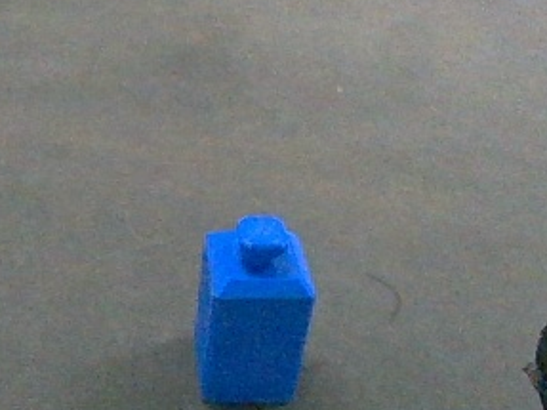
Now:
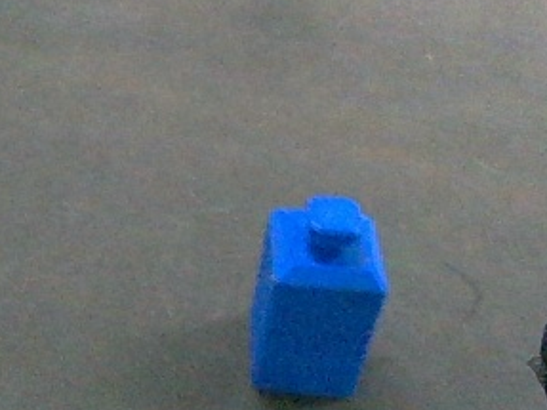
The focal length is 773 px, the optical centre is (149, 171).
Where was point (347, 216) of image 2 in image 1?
[274, 232]
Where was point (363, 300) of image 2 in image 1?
[294, 307]
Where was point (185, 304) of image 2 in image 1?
[133, 330]
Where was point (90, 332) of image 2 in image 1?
[46, 365]
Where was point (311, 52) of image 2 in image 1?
[230, 92]
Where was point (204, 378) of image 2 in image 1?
[157, 396]
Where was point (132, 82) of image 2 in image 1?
[65, 131]
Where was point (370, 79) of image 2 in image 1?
[286, 113]
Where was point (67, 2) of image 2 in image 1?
out of view
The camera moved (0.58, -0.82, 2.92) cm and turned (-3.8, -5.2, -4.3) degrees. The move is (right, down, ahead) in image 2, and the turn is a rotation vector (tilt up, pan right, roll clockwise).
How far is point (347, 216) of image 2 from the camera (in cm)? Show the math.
Same point in image 1: (274, 232)
Lens distortion: small
With the camera's turn undone = (274, 232) rotated by (3.8, 5.2, 4.3) degrees = (344, 193)
Parallax in y = 193 − 216 = -23 px
Pixels from centre = 193 − 171 = 22 px
Depth = (focal length × move down − pixels from centre × move ahead) ÷ parallax = (773 × (-0.82) − 22 × 2.92) ÷ (-23) = (-633.86 − 64.24) ÷ (-23) = -698.1 ÷ (-23) = 30.4 cm
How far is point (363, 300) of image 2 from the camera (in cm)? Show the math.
Same point in image 1: (294, 307)
Lens distortion: small
With the camera's turn undone = (294, 307) rotated by (3.8, 5.2, 4.3) degrees = (357, 270)
Parallax in y = 270 − 300 = -30 px
Pixels from centre = 270 − 171 = 99 px
Depth = (focal length × move down − pixels from centre × move ahead) ÷ parallax = (773 × (-0.82) − 99 × 2.92) ÷ (-30) = (-633.86 − 289.08) ÷ (-30) = -922.94 ÷ (-30) = 30.8 cm
